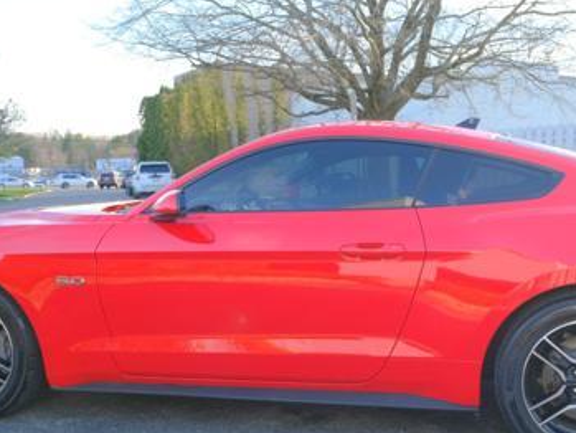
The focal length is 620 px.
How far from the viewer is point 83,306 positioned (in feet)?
10.3

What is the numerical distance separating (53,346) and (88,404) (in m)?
0.52

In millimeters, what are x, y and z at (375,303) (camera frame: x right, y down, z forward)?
(393, 389, 2728)

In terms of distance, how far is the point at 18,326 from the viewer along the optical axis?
3.25 metres

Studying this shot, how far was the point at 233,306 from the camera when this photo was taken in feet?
9.56

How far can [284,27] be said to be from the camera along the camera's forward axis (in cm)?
938

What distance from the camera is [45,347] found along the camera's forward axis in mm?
3213

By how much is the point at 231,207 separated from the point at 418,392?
125 cm

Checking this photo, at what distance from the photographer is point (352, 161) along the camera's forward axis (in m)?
2.96

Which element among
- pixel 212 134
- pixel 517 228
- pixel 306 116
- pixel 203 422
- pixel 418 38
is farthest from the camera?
pixel 212 134

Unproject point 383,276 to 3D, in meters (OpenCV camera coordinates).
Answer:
(0.43, 0.27, 2.71)

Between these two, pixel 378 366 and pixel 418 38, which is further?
pixel 418 38

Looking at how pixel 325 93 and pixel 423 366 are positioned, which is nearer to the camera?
pixel 423 366

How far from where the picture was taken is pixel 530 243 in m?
2.56

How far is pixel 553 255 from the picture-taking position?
2.52 m

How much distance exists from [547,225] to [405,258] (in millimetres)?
631

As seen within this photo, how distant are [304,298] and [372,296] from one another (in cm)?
31

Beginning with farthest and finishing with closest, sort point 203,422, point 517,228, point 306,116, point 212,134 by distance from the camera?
point 212,134 → point 306,116 → point 203,422 → point 517,228

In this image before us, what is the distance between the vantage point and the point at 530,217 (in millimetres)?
2619

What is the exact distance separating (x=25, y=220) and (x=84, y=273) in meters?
0.55

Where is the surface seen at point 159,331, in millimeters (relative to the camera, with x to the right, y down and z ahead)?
(-614, 557, 3038)

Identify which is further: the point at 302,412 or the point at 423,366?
the point at 302,412

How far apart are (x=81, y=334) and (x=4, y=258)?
1.81 ft
